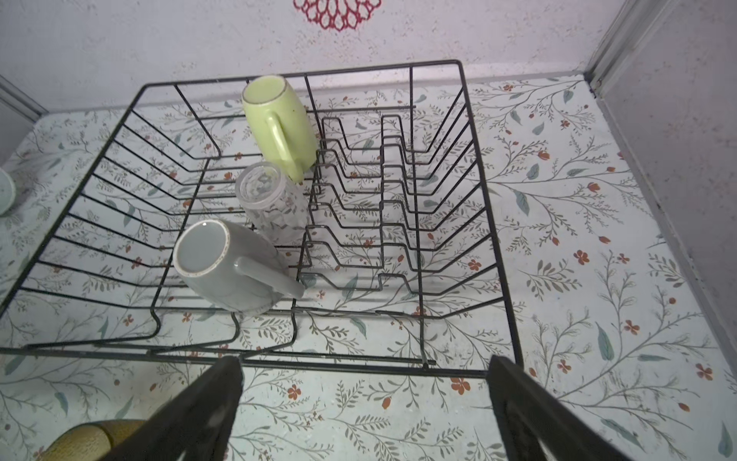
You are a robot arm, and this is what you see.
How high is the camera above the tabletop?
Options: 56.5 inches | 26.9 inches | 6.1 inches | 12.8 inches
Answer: 12.8 inches
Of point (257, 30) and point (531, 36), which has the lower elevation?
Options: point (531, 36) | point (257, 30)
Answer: point (531, 36)
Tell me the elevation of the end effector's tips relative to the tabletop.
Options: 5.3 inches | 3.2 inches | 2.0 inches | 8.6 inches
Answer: 8.6 inches
